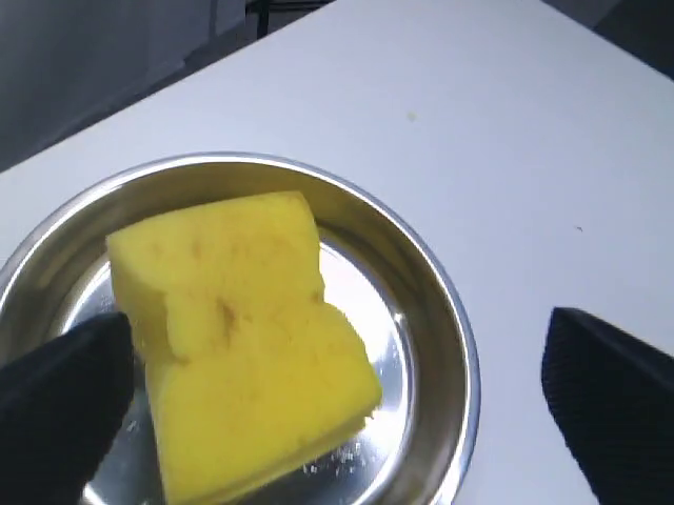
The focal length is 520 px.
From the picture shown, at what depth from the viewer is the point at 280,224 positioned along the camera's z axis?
0.865ft

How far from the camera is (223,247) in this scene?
0.248 meters

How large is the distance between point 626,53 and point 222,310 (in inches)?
22.33

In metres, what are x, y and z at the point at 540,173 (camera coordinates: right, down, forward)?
(0.170, -0.047, 0.432)

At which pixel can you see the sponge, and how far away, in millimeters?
(243,337), 226 millimeters

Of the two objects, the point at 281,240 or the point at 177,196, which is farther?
the point at 177,196

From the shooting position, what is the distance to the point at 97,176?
324 mm

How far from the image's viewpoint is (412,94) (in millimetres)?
451

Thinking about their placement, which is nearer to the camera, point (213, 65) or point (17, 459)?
point (17, 459)

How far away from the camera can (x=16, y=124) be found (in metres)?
0.843

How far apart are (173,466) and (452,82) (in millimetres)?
396

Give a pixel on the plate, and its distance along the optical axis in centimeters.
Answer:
(442,305), 29.2 centimeters

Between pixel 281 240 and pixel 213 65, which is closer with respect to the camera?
pixel 281 240

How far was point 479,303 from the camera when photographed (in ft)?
1.120

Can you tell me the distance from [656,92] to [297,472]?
538mm

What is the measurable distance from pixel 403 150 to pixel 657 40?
8.138 ft

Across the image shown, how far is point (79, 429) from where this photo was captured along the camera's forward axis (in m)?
0.099

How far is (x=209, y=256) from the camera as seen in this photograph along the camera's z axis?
0.244 m

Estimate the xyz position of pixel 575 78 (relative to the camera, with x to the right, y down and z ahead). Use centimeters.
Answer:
(24.4, -15.3, 53.1)
